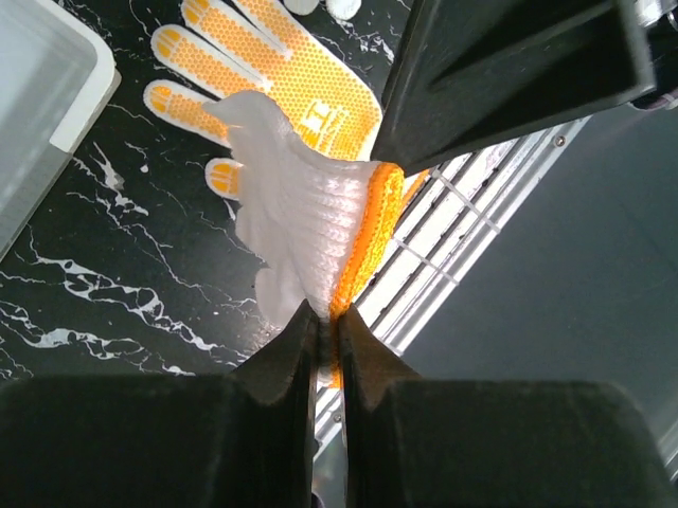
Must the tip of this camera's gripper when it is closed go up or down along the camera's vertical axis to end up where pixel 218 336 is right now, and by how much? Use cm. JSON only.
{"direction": "down", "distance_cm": 5.1}

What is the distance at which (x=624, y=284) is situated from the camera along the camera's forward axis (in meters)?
0.471

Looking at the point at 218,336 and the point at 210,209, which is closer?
the point at 210,209

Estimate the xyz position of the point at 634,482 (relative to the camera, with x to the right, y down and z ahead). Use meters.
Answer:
(0.021, 0.016, 0.029)

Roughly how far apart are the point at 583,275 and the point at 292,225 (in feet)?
1.401

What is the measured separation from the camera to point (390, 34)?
0.343 meters

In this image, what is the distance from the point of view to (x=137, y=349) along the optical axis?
13.94 inches

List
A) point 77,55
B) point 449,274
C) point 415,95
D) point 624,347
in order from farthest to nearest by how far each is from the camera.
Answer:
point 624,347, point 449,274, point 77,55, point 415,95

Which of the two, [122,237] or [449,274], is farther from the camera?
[449,274]

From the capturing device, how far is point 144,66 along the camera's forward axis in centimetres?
30.4

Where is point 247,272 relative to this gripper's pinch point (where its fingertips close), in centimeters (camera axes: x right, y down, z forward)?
(-7.2, -0.6, 21.2)

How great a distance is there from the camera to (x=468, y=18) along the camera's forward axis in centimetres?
11.4

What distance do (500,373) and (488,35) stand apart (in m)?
0.416

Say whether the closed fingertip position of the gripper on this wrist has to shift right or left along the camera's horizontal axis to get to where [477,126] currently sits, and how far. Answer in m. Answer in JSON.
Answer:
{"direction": "right", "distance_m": 0.046}

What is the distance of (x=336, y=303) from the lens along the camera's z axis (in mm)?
127

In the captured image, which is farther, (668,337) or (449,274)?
(668,337)

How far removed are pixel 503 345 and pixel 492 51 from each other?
15.50 inches

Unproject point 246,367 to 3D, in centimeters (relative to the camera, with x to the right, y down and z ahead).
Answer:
(-1.8, 2.3, 8.6)

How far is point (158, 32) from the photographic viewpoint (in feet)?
0.971

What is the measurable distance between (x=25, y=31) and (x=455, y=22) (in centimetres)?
30.6

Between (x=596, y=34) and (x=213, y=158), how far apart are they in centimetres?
28.0

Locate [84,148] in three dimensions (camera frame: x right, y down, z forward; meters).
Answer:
(-0.185, -0.082, 0.307)

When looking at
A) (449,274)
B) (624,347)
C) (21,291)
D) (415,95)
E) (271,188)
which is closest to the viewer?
(415,95)

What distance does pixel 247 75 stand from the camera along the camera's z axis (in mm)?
317

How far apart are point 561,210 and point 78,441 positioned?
1.563 feet

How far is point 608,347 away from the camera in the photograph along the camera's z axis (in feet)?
1.602

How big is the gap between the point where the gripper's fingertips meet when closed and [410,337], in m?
0.287
